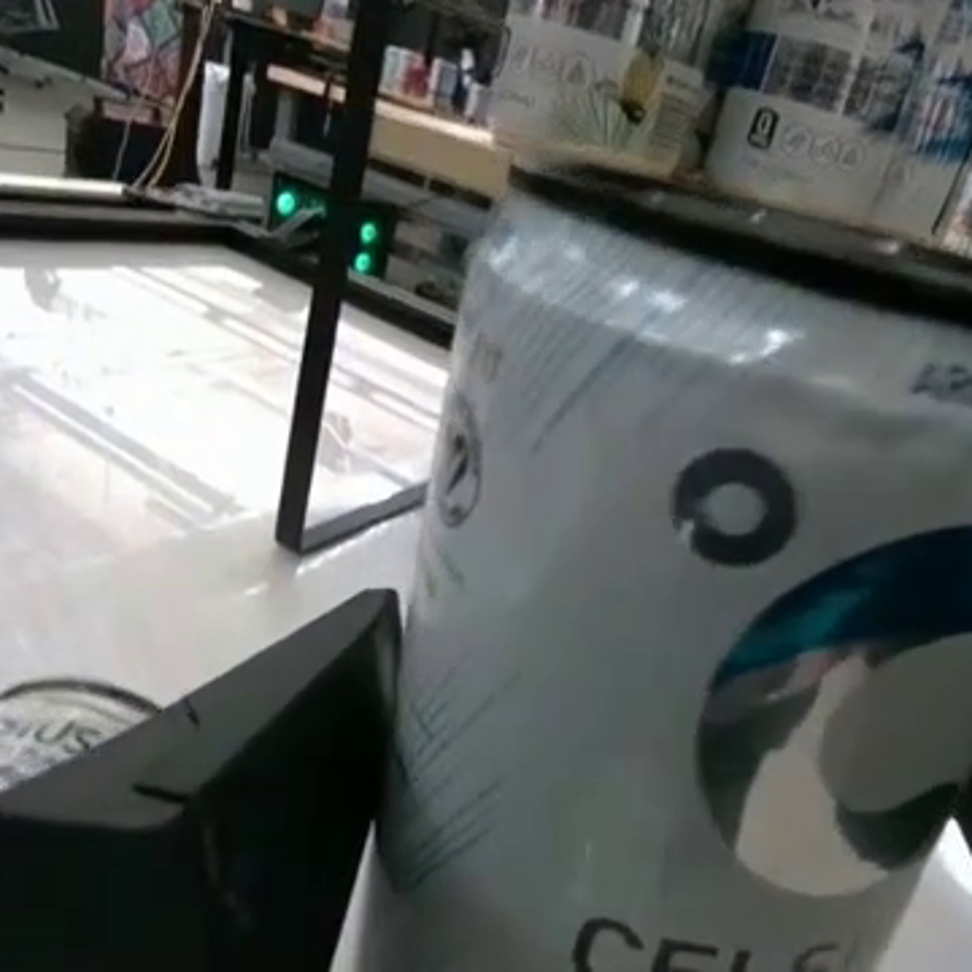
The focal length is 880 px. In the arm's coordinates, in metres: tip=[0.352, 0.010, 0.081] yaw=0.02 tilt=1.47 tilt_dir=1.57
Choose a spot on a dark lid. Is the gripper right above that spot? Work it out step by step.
Dark lid: pixel (859, 265)
Going straight down, the gripper lands: below the image
Gap right in the image: about -0.004 m
Gap up in the image: about -0.030 m (measured parallel to the ground, though from here the point appears above the landing spot)
Image right, in the arm's axes = (cos(yaw), sin(yaw)) = (cos(0.02), sin(0.02)) = (1.000, 0.020)
Image up, in the arm's axes = (-sin(yaw), cos(yaw)) = (-0.020, 1.000)
Move = gap right * image right + gap up * image up = -0.004 * (1.000, 0.020) + (-0.030) * (-0.020, 1.000) = (-0.003, -0.030) m
Goal = tip + move = (0.352, 0.010) + (-0.003, -0.030) = (0.349, -0.020) m
Distance to move = sqrt((-0.003)^2 + (-0.030)^2) = 0.030 m
Lined up (within 0.02 m)? 0.030 >= 0.02, so no
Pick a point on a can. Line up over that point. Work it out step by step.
Can: pixel (787, 417)
Going straight down, the gripper lands: below the image
Gap right in the image: about -0.006 m
Gap up in the image: about -0.034 m (measured parallel to the ground, though from here the point appears above the landing spot)
Image right, in the arm's axes = (cos(yaw), sin(yaw)) = (cos(0.02), sin(0.02)) = (1.000, 0.020)
Image up, in the arm's axes = (-sin(yaw), cos(yaw)) = (-0.020, 1.000)
Move = gap right * image right + gap up * image up = -0.006 * (1.000, 0.020) + (-0.034) * (-0.020, 1.000) = (-0.005, -0.034) m
Goal = tip + move = (0.352, 0.010) + (-0.005, -0.034) = (0.347, -0.024) m
Distance to move = sqrt((-0.005)^2 + (-0.034)^2) = 0.034 m
Lined up before the move (within 0.02 m)? 0.034 >= 0.02, so no
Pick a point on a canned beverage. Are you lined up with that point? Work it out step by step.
Canned beverage: pixel (600, 68)
Going straight down, the gripper lands: below the image
Gap right in the image: about -0.019 m
Gap up in the image: about 0.158 m
Image right, in the arm's axes = (cos(yaw), sin(yaw)) = (cos(0.02), sin(0.02)) = (1.000, 0.020)
Image up, in the arm's axes = (-sin(yaw), cos(yaw)) = (-0.020, 1.000)
Move = gap right * image right + gap up * image up = -0.019 * (1.000, 0.020) + 0.158 * (-0.020, 1.000) = (-0.022, 0.158) m
Goal = tip + move = (0.352, 0.010) + (-0.022, 0.158) = (0.330, 0.168) m
Distance to move = sqrt((-0.022)^2 + 0.158^2) = 0.160 m
Lined up (within 0.02 m)? 0.160 >= 0.02, so no
